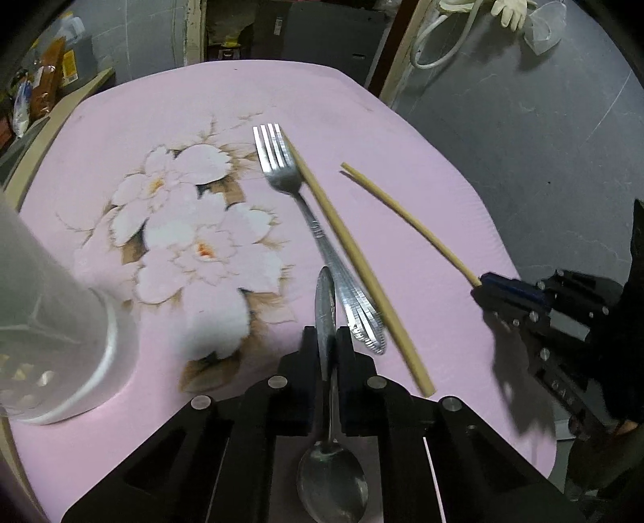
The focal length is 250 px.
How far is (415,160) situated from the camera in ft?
0.711

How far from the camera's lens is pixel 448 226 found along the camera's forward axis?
182mm

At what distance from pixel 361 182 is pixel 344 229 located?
0.052 m

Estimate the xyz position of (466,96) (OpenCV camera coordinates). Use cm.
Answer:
(49.3, -60.1, 58.3)

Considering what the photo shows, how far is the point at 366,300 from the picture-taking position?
0.462ft

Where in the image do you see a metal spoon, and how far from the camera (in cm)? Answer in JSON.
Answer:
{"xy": [325, 305], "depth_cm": 13.0}

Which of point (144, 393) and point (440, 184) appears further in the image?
point (440, 184)

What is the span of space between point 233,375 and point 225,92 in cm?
28.8

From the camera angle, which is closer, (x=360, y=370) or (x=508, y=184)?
(x=360, y=370)

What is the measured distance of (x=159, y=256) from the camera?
121 millimetres

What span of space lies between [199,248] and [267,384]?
0.296 feet

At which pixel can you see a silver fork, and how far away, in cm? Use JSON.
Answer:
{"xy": [310, 225], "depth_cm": 15.6}

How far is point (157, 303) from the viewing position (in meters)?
0.110

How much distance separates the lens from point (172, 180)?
0.480ft

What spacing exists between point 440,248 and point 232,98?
258mm

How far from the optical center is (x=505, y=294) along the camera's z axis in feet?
0.441

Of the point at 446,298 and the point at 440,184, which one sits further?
the point at 440,184

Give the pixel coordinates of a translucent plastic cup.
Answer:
(44, 321)

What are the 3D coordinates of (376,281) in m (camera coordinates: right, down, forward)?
(0.031, 0.006, 0.144)

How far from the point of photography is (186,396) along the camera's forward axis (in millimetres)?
95
